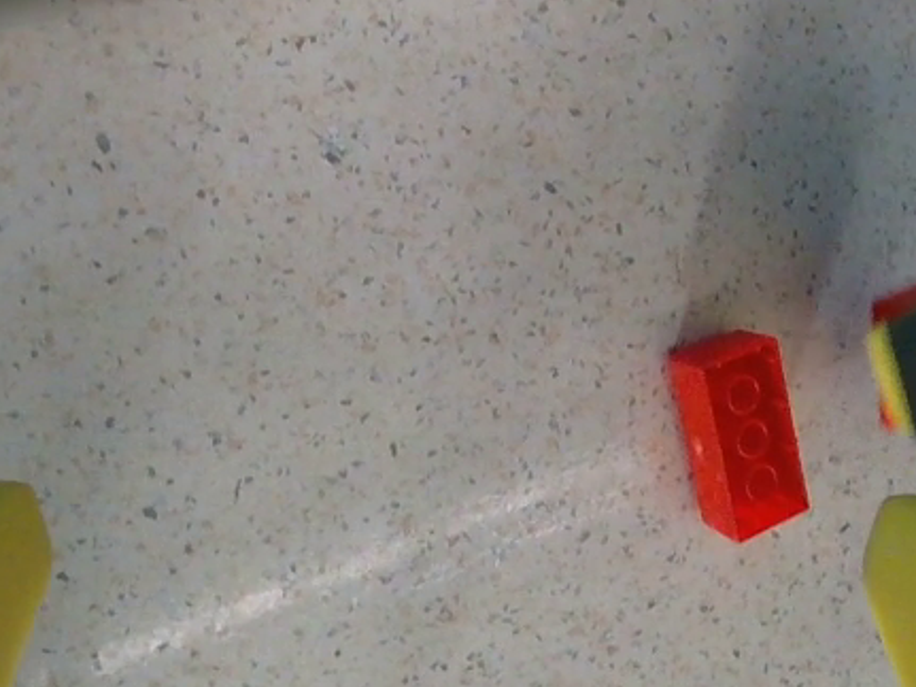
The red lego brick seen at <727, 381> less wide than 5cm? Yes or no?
Yes.
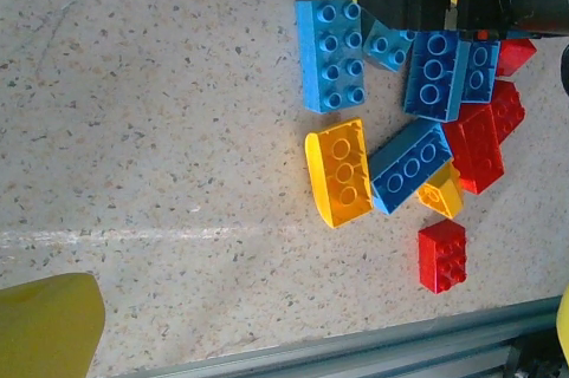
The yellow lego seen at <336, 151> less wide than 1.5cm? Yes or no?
No.
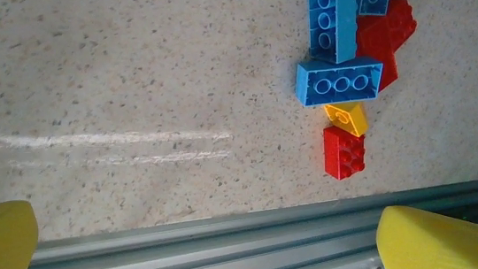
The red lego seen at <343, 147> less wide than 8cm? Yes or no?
Yes.
